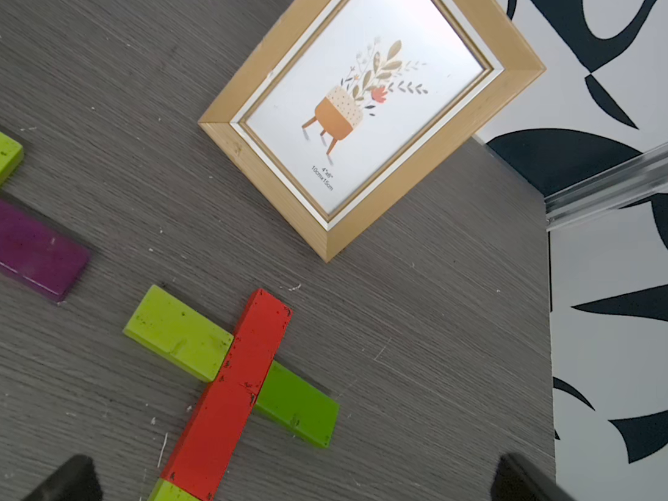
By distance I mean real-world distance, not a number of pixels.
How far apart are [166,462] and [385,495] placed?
0.162m

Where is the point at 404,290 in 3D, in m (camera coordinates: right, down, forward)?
(0.062, 0.034, 0.384)

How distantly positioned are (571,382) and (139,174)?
525 mm

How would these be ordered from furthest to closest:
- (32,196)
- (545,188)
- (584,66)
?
(545,188) > (584,66) > (32,196)

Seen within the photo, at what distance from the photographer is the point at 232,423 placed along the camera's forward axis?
242 millimetres

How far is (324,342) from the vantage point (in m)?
0.315

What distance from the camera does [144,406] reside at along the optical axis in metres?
0.230

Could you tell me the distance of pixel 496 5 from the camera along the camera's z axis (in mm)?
254

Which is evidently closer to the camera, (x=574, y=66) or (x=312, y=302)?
(x=312, y=302)

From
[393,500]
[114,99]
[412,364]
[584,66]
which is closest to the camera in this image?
[114,99]

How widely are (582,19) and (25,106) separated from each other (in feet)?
1.715

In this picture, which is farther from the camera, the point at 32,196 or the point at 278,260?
the point at 278,260

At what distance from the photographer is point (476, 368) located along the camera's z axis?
408 millimetres

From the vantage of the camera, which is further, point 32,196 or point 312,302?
point 312,302

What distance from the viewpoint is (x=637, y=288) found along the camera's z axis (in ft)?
1.671

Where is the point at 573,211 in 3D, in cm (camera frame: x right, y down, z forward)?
(33.3, -5.2, 60.1)

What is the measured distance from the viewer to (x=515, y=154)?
58.9cm

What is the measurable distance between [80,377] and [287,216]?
0.169m

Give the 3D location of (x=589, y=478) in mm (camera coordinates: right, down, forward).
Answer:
(265, 222, 457)

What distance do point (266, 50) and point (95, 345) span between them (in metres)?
0.204

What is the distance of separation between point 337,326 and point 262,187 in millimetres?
117

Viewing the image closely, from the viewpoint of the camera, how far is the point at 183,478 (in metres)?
0.218

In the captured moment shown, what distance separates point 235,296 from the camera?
28.3 centimetres
